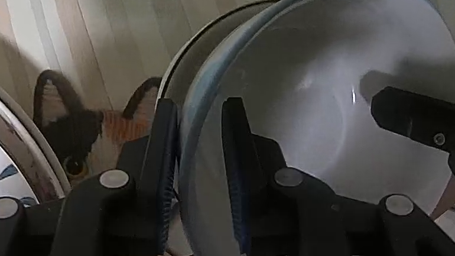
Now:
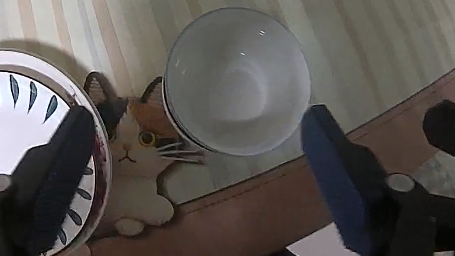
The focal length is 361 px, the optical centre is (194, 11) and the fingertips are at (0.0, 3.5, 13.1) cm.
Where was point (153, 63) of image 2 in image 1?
[140, 53]
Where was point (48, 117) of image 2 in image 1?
out of view
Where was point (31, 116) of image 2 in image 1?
out of view
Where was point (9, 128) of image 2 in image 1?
out of view
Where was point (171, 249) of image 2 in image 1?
out of view
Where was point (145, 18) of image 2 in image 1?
out of view
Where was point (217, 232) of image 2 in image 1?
out of view
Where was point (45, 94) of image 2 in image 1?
out of view
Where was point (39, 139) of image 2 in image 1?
out of view
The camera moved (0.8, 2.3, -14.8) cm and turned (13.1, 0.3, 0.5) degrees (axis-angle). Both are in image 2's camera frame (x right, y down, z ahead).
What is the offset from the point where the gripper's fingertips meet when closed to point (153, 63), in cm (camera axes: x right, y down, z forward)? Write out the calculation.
Match in image 1: (140, 53)
Lens distortion: small
Without the rotation = (140, 53) rotated by (-13.1, -0.3, -0.5) degrees = (136, 141)
Shift in y = 141 − 63 = 78 px
Pixels from centre = 141 − 11 = 130 px
Depth = (focal length × move down − pixels from centre × move ahead) / shift = (361 × 2.3 − 130 × (-14.8)) / 78 = (830.3 − (-1924)) / 78 = 2754.3 / 78 = 35.3 cm
Right of the camera = (x − centre x) × depth / focal length = (153 − 194) × 35.3 / 361 = -4.0 cm
Down from the camera = (y − centre y) × depth / focal length = (63 − 11) × 35.3 / 361 = 5.1 cm
Offset = (right, down, depth) − fingertips = (-4.0, 5.1, 35.3) − (0.0, 3.5, 13.1) = (-4.0, 1.6, 22.2) cm
Between the fingers? no
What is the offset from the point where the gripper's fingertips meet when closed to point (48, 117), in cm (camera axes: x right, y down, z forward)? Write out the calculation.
Match in image 1: out of view, so can't triangulate
Estimated depth ≈ 29.5 cm
Right of the camera ≈ -13.0 cm
Down from the camera ≈ 9.5 cm
Offset = (right, down, depth) − fingertips = (-13.0, 9.5, 29.5) − (0.0, 3.5, 13.1) = (-13.0, 6.0, 16.4) cm
Between the fingers? no
